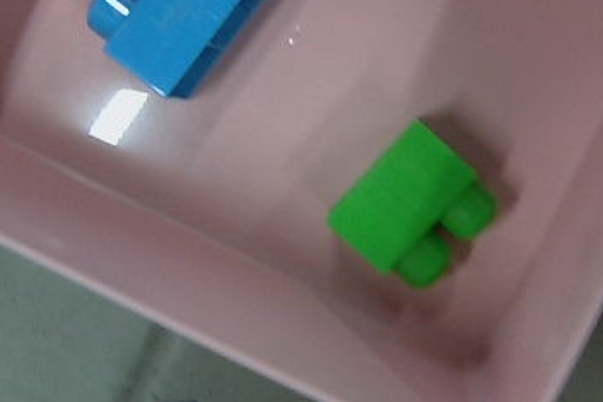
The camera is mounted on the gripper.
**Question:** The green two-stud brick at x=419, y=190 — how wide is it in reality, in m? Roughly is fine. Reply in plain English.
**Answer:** 0.06 metres wide.

